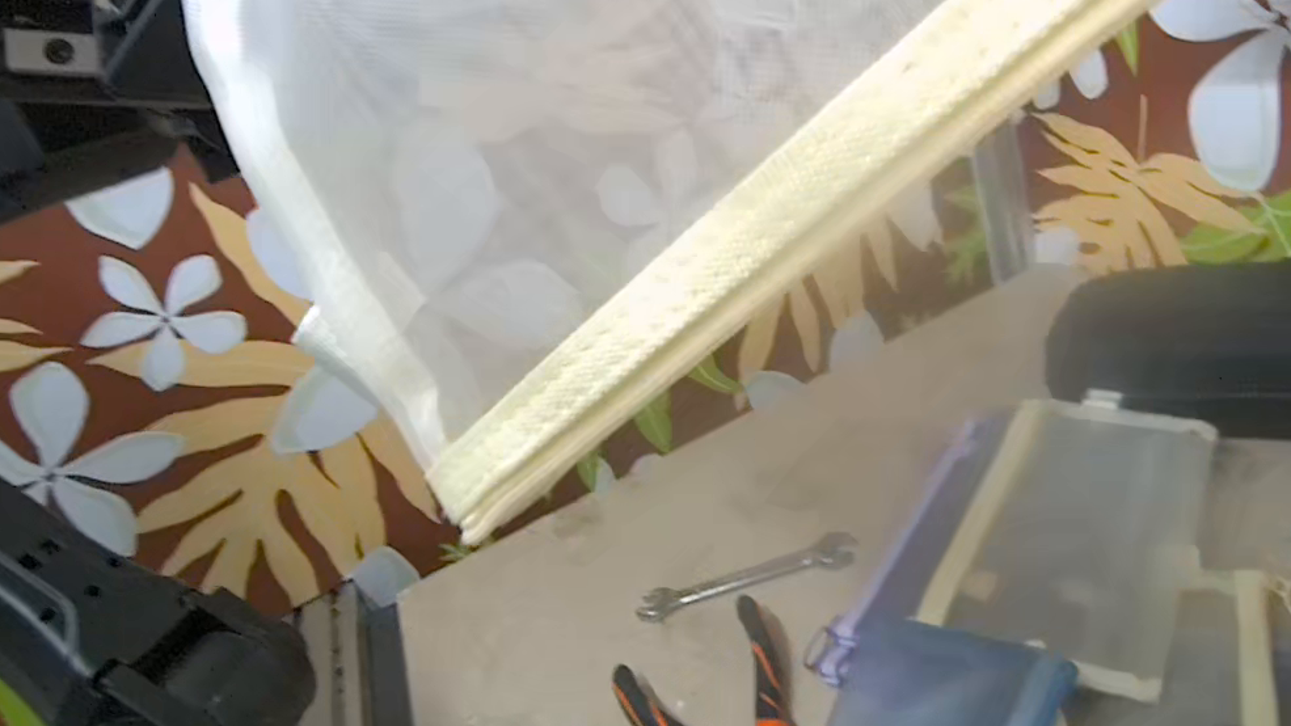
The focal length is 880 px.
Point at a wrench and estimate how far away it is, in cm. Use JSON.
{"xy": [828, 553], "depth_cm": 59.3}
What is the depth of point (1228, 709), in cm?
38.4
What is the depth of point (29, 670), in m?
0.387
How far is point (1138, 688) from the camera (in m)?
0.396
